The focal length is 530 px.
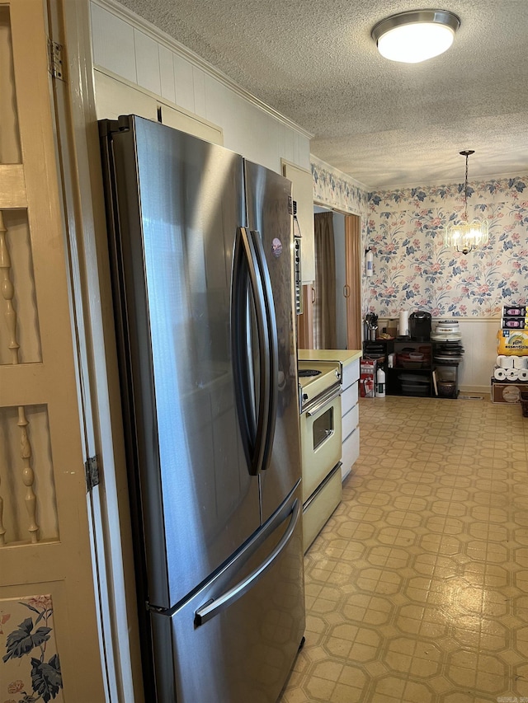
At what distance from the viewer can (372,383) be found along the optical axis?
19.7 feet

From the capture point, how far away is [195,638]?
1.36 meters

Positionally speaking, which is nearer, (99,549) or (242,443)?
(99,549)

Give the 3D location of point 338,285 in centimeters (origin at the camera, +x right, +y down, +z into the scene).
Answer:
(87, -77, 616)

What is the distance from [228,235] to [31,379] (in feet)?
2.04

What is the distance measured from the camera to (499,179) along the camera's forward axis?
568cm

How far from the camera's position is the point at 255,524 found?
5.30ft

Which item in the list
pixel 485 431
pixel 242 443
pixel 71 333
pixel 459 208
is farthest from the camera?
pixel 459 208

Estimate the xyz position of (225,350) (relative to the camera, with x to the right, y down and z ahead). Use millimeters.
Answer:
(-103, -2, 1415)

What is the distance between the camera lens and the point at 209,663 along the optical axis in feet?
4.60

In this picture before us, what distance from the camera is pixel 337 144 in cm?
397

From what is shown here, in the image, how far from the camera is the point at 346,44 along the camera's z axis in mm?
2059

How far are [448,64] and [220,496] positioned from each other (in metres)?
2.06

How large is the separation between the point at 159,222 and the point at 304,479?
5.80 ft

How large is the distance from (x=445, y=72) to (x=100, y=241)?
6.43 ft

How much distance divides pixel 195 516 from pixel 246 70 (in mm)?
1915

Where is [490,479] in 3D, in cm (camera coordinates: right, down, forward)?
(156, 88, 362)

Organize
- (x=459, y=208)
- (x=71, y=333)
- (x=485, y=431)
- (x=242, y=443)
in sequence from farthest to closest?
1. (x=459, y=208)
2. (x=485, y=431)
3. (x=242, y=443)
4. (x=71, y=333)

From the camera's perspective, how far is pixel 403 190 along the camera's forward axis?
20.1ft

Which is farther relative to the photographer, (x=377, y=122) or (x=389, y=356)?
(x=389, y=356)

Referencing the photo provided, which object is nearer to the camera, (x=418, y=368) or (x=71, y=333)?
(x=71, y=333)

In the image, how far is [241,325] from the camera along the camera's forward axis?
1.48 m

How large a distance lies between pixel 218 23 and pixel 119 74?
0.41 m
